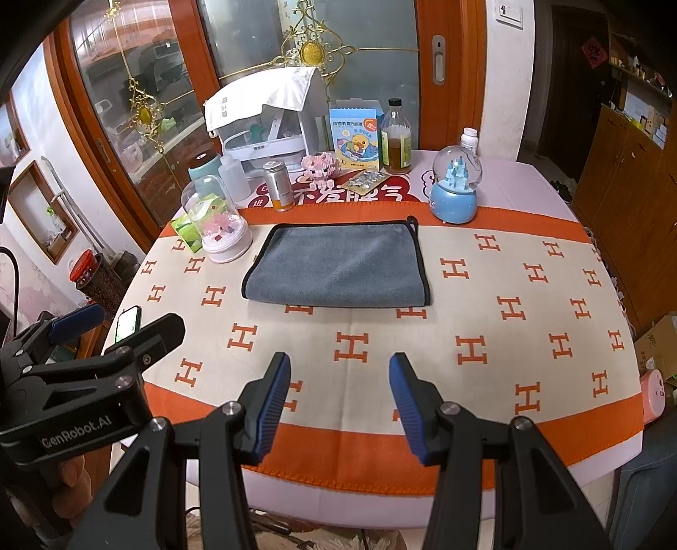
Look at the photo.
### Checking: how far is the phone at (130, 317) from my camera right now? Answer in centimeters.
It's 43.2 centimeters away.

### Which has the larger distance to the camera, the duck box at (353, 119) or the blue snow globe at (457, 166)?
The duck box is more distant.

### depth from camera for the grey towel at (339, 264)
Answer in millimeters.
About 437 millimeters.

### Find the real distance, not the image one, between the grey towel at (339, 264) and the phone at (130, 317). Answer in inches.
Estimated: 18.6 inches.

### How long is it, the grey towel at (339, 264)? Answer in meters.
Best guess, 0.300 meters.

